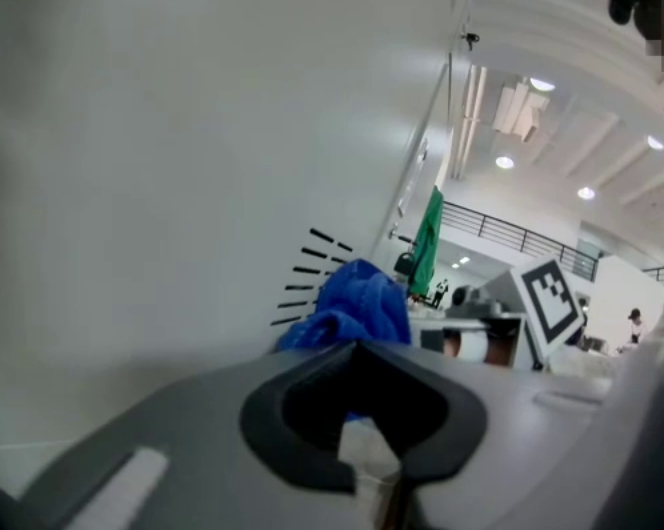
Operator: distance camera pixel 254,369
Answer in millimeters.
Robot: 75 mm.
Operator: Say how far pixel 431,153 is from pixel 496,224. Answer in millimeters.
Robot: 6653 mm.
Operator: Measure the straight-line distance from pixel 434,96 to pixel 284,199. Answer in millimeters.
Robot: 266 mm.
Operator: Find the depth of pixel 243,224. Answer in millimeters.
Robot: 69 mm.
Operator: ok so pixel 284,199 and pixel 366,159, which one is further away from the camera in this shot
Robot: Pixel 366,159.
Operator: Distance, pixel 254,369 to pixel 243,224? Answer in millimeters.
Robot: 56 mm.
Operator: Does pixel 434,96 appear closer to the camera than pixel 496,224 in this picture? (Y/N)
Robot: Y.
